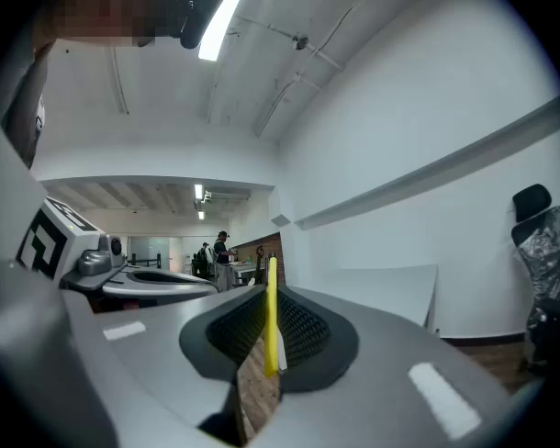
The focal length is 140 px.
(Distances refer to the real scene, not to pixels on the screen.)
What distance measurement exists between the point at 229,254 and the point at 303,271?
229.3 centimetres

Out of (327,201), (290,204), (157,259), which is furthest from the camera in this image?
(157,259)

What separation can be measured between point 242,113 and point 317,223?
2153mm

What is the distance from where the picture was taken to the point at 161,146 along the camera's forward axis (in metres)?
1.449

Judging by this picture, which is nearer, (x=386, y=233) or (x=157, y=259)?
(x=386, y=233)

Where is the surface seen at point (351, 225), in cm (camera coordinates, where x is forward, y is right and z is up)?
(145.9, 79.6, -1.9)

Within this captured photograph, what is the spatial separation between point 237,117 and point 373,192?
7.680 ft

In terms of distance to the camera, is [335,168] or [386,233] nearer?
[386,233]

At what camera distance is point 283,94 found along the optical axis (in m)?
1.452

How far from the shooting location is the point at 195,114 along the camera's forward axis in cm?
173.7

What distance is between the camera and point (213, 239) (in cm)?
590.7

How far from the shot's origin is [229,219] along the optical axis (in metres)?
6.256

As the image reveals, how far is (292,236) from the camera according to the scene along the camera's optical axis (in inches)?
84.66

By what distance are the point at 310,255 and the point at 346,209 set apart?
90.0 cm

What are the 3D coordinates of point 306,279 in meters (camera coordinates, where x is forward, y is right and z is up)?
(2.029, 0.399, -0.849)

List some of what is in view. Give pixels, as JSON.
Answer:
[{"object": "knife", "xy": [271, 317]}]

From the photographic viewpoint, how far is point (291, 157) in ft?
7.021

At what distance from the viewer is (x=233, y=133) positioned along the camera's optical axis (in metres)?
2.053
